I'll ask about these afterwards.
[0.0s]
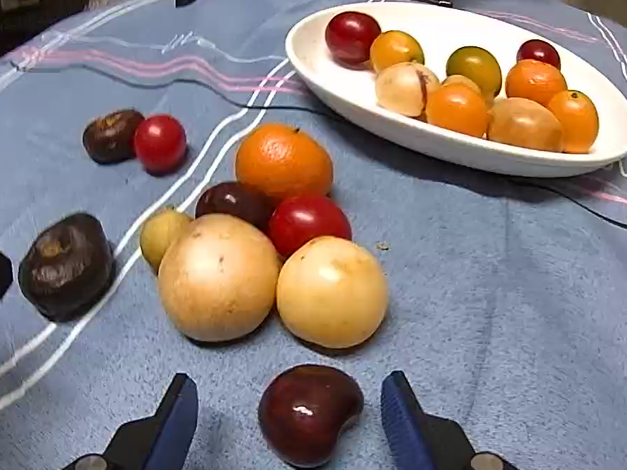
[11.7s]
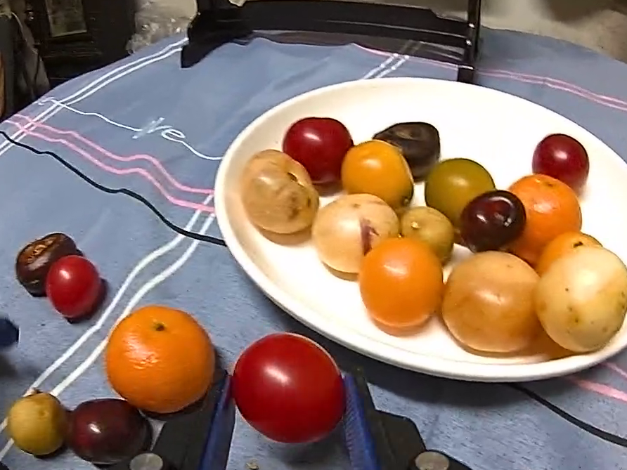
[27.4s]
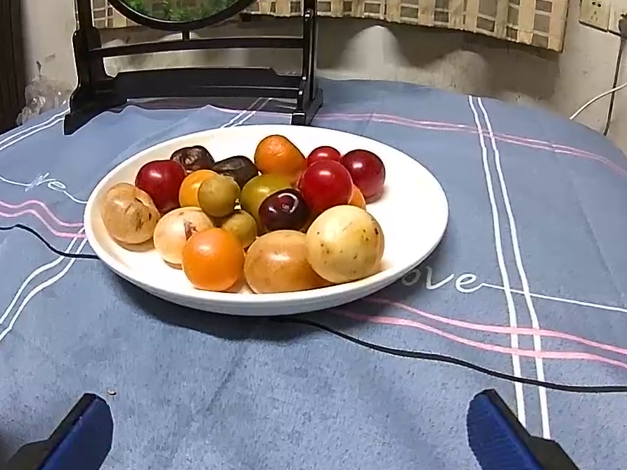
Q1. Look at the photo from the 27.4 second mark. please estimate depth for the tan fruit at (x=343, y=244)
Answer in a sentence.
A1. The tan fruit at (x=343, y=244) sits about 0.201 m away.

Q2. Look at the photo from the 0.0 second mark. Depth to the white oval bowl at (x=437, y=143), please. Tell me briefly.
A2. Maybe 0.192 m.

